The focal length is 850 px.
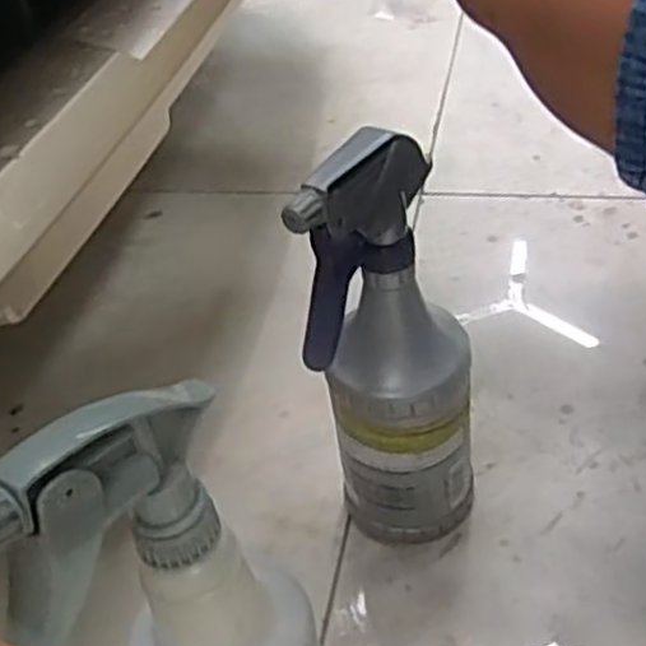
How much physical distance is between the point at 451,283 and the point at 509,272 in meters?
0.06

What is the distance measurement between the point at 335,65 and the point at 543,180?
422 mm

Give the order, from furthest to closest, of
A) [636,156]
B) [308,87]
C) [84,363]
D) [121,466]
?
[308,87] > [84,363] > [636,156] > [121,466]

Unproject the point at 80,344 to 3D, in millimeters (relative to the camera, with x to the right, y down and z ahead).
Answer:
(-222, 20, 804)

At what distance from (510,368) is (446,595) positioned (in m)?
0.22

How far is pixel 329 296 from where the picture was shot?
16.99 inches

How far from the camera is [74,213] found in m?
0.43

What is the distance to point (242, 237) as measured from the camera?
2.982 feet

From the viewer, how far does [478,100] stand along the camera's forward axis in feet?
3.53

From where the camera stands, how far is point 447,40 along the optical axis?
4.071ft

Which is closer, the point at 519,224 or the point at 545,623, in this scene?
the point at 545,623

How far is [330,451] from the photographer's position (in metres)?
0.68

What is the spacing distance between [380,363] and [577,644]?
0.721 feet

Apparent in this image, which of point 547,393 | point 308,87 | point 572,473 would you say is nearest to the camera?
point 572,473

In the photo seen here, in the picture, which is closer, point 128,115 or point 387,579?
point 128,115

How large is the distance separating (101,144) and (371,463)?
248mm

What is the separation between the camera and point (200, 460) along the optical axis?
2.188ft

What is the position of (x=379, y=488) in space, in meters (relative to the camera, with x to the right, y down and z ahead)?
(0.037, 0.106, 0.546)

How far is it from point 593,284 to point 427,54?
57.5 centimetres

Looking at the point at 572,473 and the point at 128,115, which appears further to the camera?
the point at 572,473

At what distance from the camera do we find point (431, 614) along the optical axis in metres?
0.55

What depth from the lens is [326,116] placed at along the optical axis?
3.614ft

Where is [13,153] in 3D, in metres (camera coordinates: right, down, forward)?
(-0.149, -0.082, 0.424)
